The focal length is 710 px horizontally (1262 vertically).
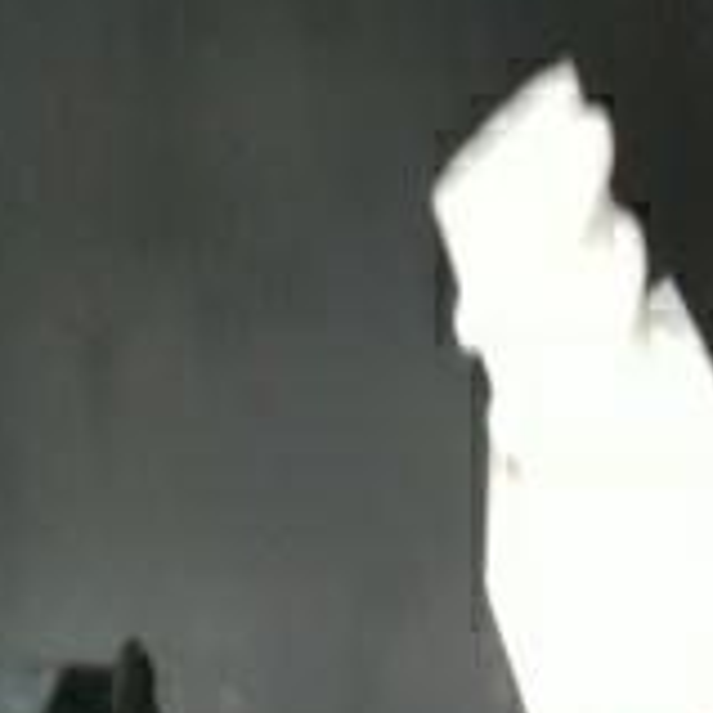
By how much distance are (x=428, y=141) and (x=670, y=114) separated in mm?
35

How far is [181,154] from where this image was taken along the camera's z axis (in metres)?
0.115

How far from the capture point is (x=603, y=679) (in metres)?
0.085

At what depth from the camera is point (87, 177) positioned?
11.9cm

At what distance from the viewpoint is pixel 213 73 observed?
0.367ft

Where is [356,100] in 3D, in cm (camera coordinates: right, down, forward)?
(0.0, -2.2, 10.8)

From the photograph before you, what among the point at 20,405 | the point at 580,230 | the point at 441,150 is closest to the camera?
the point at 580,230

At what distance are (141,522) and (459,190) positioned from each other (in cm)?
7.1

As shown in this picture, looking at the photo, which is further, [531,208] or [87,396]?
[87,396]

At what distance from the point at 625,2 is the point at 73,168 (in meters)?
0.087

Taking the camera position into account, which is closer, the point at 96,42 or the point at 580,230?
the point at 580,230

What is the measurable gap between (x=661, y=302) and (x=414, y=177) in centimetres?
3.8

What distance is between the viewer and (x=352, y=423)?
118mm

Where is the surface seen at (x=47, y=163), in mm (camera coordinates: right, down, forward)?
(-50, -18, 120)

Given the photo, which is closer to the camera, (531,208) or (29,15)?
(531,208)

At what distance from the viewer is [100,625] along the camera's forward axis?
0.441 feet

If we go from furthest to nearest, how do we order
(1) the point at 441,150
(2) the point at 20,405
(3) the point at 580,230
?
(2) the point at 20,405 → (1) the point at 441,150 → (3) the point at 580,230

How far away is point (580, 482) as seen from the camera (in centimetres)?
8.6

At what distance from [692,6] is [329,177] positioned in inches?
2.16

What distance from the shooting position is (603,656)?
0.085 meters

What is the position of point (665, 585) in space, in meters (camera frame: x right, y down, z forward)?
(0.037, 0.015, 0.082)

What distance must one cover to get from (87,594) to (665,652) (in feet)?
0.327

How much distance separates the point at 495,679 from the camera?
0.398ft
